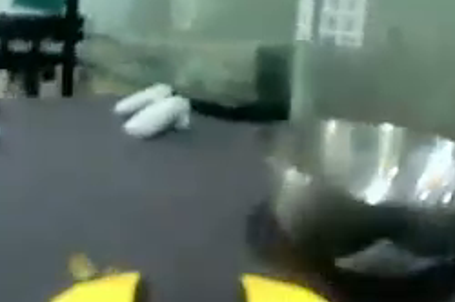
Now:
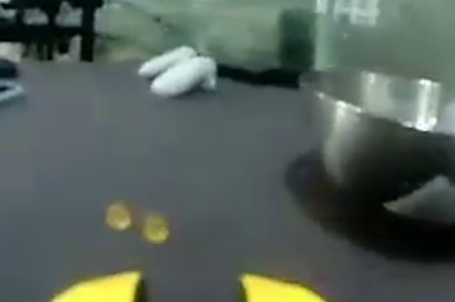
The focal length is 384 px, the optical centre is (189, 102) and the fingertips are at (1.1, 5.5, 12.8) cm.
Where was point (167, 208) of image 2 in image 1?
[136, 254]
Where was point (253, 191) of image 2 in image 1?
[220, 237]
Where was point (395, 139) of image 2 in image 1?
[342, 206]
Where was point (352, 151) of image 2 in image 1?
[302, 215]
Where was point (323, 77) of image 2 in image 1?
[281, 131]
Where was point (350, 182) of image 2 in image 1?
[303, 241]
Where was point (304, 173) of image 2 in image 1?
[263, 229]
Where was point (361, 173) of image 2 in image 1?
[313, 233]
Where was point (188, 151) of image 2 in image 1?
[155, 199]
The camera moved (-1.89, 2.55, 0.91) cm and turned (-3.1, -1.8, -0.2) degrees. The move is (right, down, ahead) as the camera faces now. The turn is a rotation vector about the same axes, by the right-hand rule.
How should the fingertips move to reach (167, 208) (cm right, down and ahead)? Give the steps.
In image 1: (136, 254)
Lens distortion: too large to triangulate
Estimated depth ≈ 25.2 cm
Right of the camera ≈ -1.4 cm
Down from the camera ≈ 7.2 cm
Offset = (right, down, depth) − fingertips = (-1.4, 7.2, 25.2) − (1.1, 5.5, 12.8) = (-2.5, 1.7, 12.4) cm
Between the fingers? no
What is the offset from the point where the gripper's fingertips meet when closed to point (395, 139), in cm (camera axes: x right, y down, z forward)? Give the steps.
In image 1: (342, 206)
Lens distortion: too large to triangulate
Estimated depth ≈ 18.2 cm
Right of the camera ≈ 10.9 cm
Down from the camera ≈ 2.0 cm
Offset = (right, down, depth) − fingertips = (10.9, 2.0, 18.2) − (1.1, 5.5, 12.8) = (9.8, -3.5, 5.4) cm
Between the fingers? no
